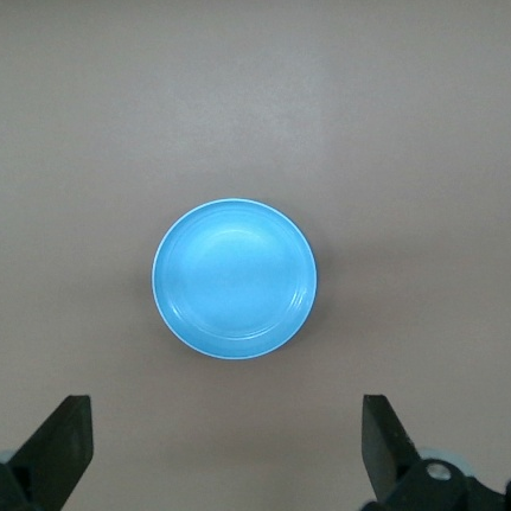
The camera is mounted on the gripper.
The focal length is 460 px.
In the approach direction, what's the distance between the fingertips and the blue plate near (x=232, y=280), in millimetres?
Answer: Approx. 408 millimetres.
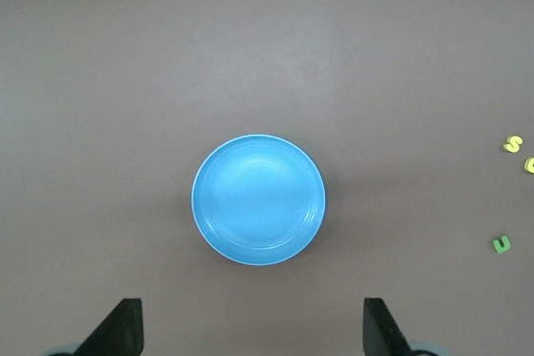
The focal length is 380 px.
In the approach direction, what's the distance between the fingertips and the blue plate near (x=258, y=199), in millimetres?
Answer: Approx. 409 millimetres.
